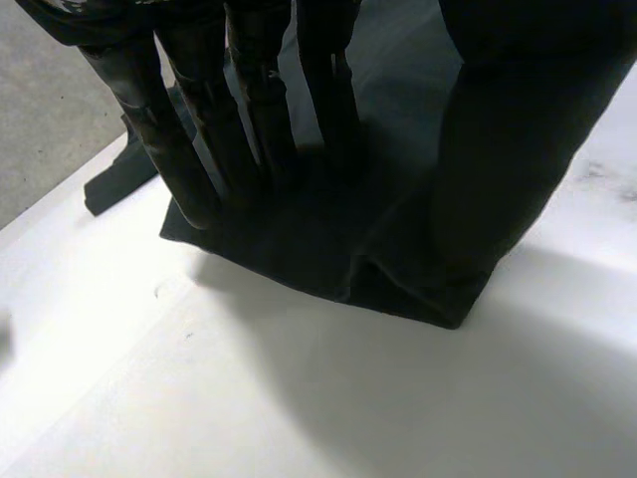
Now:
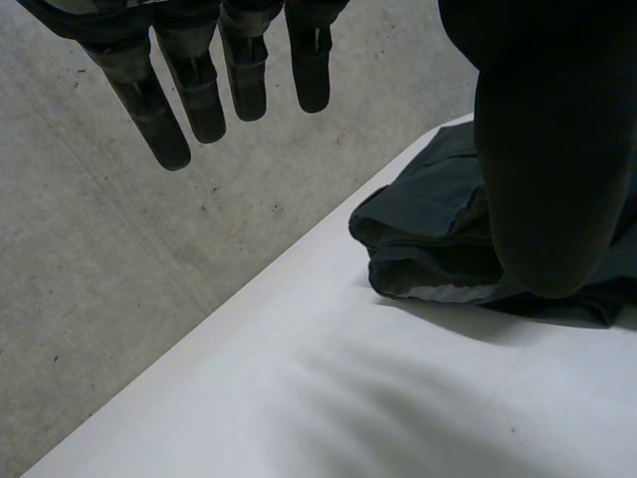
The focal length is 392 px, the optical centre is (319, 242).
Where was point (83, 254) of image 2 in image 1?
out of view
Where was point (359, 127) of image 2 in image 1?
out of view
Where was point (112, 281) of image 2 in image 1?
[25, 64]
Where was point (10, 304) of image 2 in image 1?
out of view
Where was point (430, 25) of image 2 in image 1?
out of view
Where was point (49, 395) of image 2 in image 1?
out of view
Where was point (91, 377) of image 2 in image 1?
[20, 170]
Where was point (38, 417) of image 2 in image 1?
out of view
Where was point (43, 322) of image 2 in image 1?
out of view
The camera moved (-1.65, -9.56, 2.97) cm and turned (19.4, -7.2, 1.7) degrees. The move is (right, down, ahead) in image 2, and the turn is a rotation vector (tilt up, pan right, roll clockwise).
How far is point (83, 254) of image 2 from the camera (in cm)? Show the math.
Same point in image 1: out of view, so can't triangulate
Depth ≈ 58.4 cm
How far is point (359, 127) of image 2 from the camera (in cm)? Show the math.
Same point in image 1: out of view, so can't triangulate
Depth ≈ 84.2 cm
